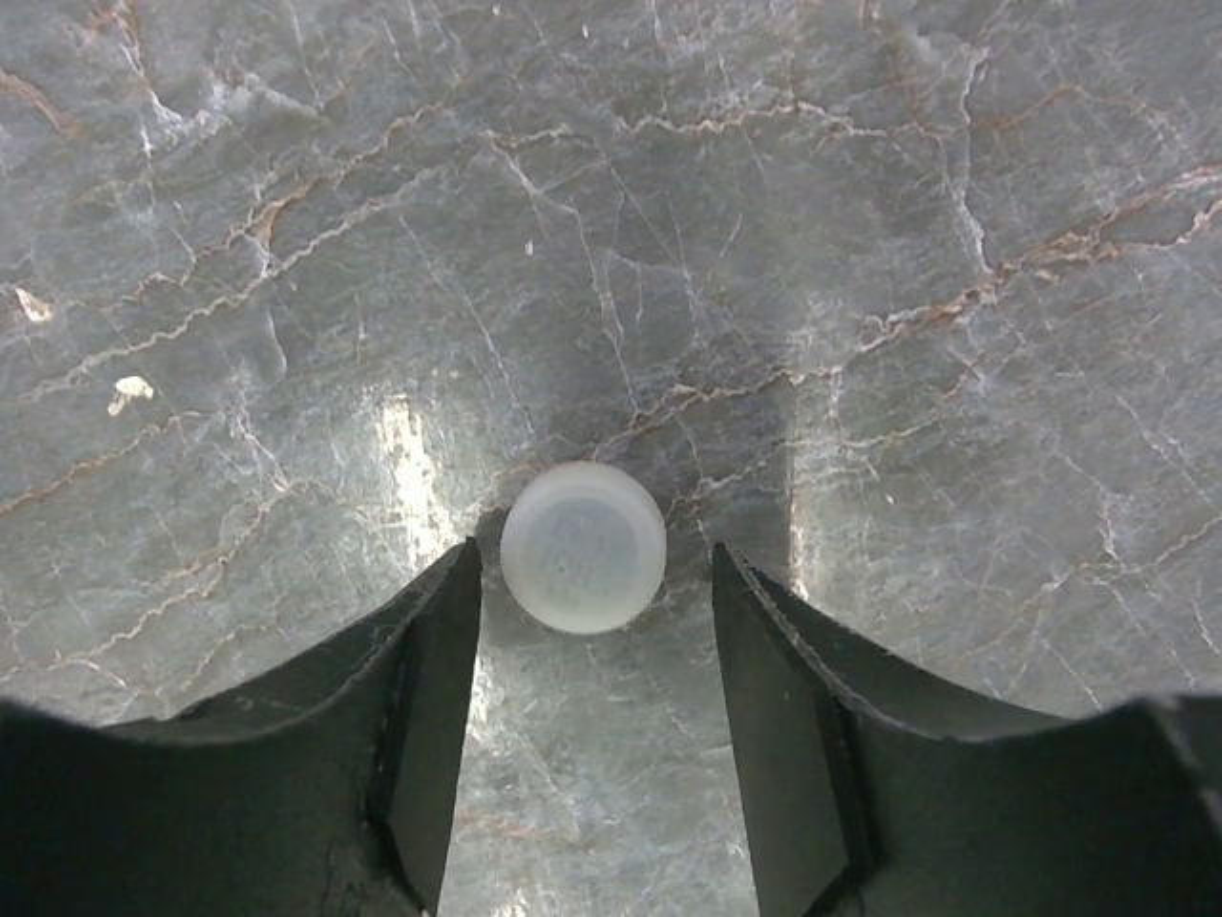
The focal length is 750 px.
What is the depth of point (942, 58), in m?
0.13
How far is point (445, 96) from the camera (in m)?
0.14
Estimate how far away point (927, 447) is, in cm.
14.6
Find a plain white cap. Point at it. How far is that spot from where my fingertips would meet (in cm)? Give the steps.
Where the fingertips would meet: at (597, 564), depth ≈ 14.9 cm
Plain white cap: at (583, 543), depth ≈ 14.6 cm
Forward = object depth − fingertip depth = 14.6 − 14.9 = -0.3 cm
Right of the fingertips ≈ -0.3 cm
Down from the fingertips ≈ -0.4 cm
Distance = √(forward² + right² + down²) = √((-0.3)² + (-0.3)² + (-0.4)²) = 0.6 cm
